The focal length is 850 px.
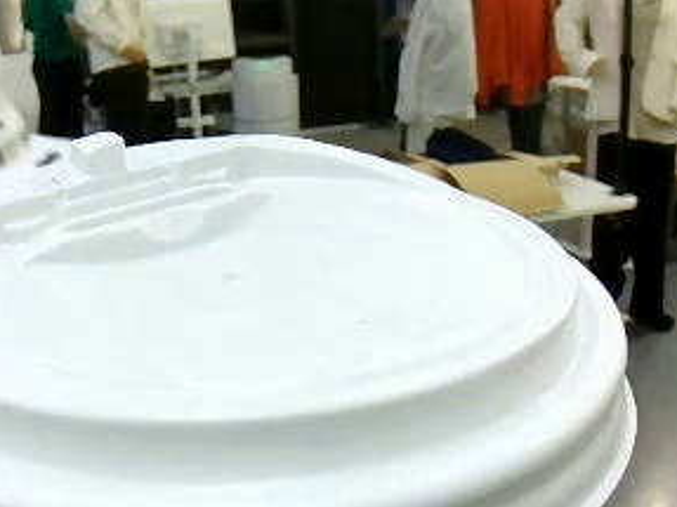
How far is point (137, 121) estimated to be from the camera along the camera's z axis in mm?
4349

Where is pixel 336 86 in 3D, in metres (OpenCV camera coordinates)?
(0.000, -1.432, 7.279)

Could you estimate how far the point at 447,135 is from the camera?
2102 mm

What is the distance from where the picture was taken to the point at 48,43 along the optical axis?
4511 mm

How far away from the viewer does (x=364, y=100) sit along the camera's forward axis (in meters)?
7.442

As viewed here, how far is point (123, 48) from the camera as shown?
13.396 ft

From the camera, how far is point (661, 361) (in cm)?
324.9

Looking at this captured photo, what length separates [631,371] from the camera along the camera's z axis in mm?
3185

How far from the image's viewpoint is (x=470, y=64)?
145.44 inches

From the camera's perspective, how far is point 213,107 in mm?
5523
